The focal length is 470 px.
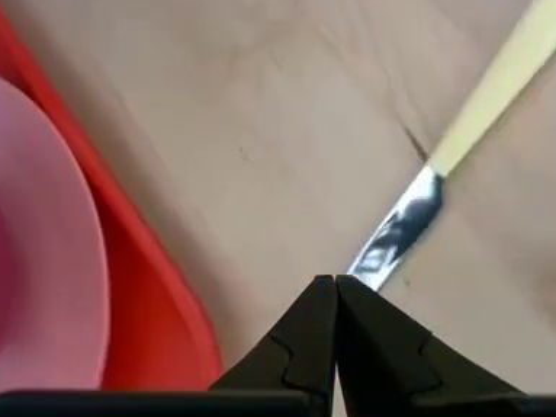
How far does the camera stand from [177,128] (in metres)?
0.24

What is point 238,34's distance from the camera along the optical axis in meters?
0.23

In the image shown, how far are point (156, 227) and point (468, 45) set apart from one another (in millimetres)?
169

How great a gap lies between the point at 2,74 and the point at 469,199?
0.862 ft

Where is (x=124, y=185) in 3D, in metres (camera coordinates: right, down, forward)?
(-0.082, -0.012, 0.254)

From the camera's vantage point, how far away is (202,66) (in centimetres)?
23.7

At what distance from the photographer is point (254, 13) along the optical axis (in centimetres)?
22.6

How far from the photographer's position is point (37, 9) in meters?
0.28

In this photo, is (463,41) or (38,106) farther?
(38,106)

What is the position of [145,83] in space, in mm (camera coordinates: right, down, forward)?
(-69, -66, 250)

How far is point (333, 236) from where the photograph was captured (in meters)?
0.21

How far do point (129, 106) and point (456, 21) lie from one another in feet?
0.55

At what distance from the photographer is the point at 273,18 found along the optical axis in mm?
222

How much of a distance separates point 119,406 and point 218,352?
0.593 feet

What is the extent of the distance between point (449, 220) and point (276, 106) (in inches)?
3.67

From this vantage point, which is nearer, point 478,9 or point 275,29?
point 478,9

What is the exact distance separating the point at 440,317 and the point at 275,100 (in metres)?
0.12

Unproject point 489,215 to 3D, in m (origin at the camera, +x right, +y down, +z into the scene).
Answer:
(0.084, 0.003, 0.184)

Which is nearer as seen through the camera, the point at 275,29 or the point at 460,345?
the point at 460,345

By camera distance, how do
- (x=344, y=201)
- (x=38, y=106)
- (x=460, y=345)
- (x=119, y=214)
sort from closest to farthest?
1. (x=460, y=345)
2. (x=344, y=201)
3. (x=119, y=214)
4. (x=38, y=106)

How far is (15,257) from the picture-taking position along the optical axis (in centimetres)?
24.2

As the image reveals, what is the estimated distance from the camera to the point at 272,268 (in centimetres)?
22.0

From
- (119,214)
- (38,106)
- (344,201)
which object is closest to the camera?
(344,201)
